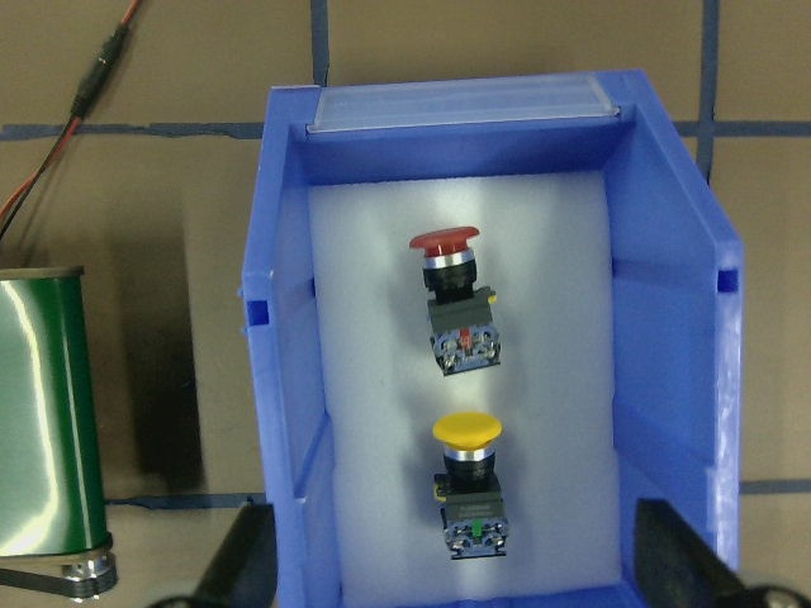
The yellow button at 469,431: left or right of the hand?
right

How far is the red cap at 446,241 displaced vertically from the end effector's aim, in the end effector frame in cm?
up: 7.4

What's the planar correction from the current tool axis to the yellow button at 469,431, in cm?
right: 2.3; down: 3.5

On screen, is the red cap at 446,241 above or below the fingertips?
Above

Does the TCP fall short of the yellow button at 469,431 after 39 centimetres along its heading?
No

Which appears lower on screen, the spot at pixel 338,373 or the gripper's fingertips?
The gripper's fingertips

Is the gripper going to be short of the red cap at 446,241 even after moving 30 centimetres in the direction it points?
No

